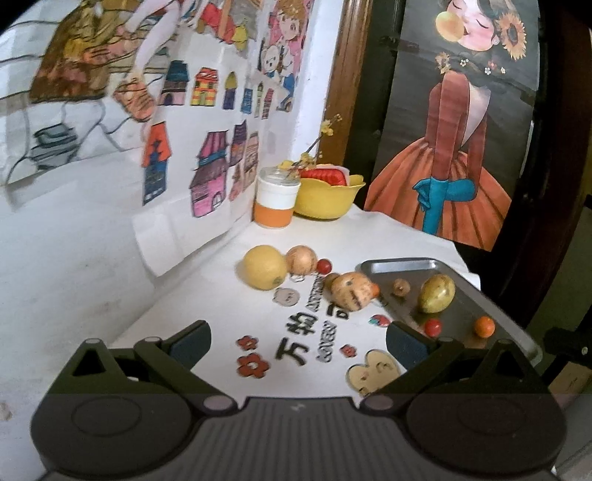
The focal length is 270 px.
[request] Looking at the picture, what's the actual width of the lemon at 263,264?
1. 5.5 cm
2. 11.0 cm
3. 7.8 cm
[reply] 1.
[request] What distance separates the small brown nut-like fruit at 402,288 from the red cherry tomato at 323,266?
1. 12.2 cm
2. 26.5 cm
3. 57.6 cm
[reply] 1.
